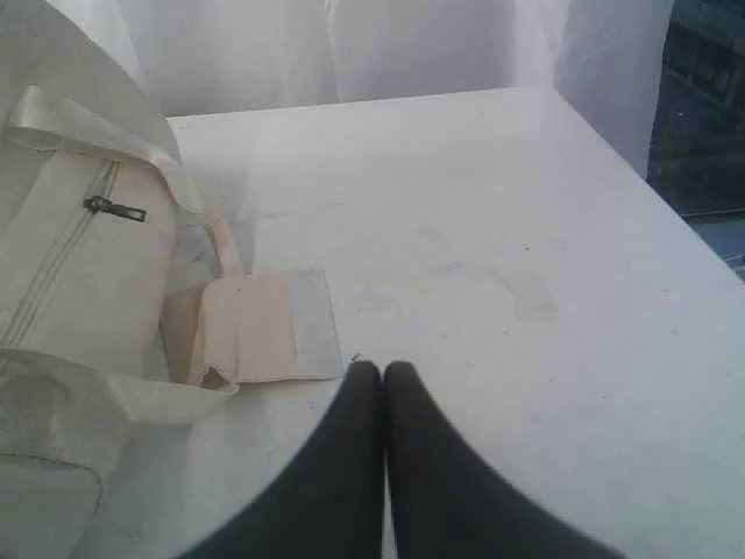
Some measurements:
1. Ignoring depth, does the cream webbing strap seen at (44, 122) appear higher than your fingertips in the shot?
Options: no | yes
yes
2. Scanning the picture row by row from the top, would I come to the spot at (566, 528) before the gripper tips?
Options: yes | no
no
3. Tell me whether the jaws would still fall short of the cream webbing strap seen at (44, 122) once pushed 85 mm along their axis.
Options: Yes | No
Yes
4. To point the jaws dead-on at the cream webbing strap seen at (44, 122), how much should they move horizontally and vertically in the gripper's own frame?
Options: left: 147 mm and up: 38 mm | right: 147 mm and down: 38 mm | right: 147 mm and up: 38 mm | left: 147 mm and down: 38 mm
left: 147 mm and up: 38 mm
